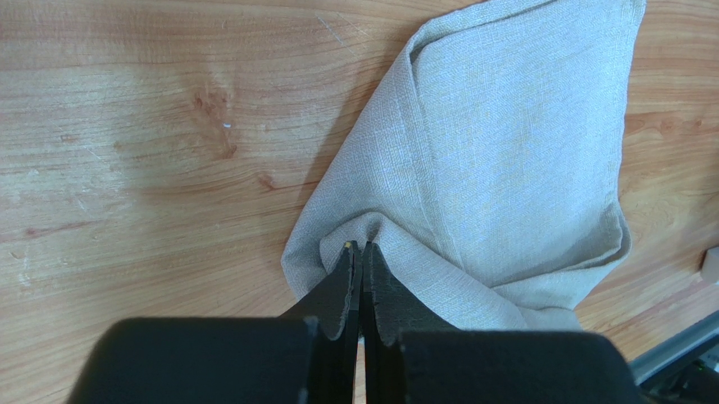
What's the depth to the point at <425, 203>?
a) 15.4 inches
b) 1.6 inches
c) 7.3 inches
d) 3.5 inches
c
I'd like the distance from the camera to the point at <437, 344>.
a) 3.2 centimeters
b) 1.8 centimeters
a
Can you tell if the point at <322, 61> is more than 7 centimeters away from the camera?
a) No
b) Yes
b
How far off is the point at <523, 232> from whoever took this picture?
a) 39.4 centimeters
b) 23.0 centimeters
b
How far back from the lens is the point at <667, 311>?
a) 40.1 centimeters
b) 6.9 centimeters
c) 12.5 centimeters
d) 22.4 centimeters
a
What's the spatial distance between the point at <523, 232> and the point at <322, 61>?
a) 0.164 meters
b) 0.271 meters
a
